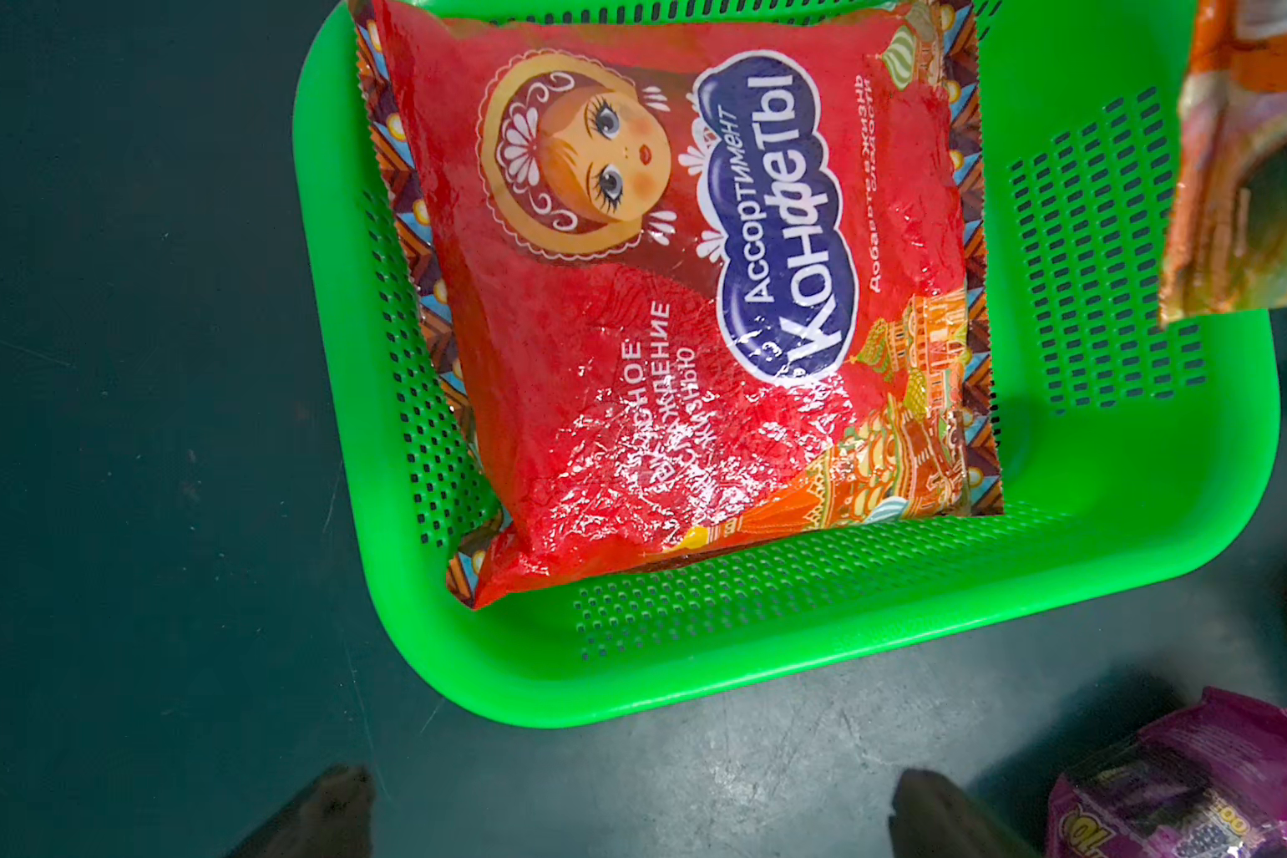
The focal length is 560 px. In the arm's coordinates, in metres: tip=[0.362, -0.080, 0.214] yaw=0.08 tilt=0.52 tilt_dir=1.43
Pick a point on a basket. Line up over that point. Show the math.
Basket: at (1139, 412)
Where the gripper would land: (596, 648)
Offset right in the image ≈ 0.262 m
Offset up in the image ≈ 0.089 m
Image right, in the arm's axes = (cos(yaw), sin(yaw)) = (cos(0.08), sin(0.08)) = (0.997, 0.080)
Image up, in the arm's axes = (-sin(yaw), cos(yaw)) = (-0.080, 0.997)
Move = offset right × image right + offset up × image up = 0.262 × (0.997, 0.080) + 0.089 × (-0.080, 0.997) = (0.254, 0.110) m
New position = tip + move = (0.362, -0.080) + (0.254, 0.110) = (0.616, 0.030) m
Length of the move = √(0.254² + 0.110²) = 0.277 m
Lined up before the move (within 0.02 m)? 0.277 ≥ 0.02, so no
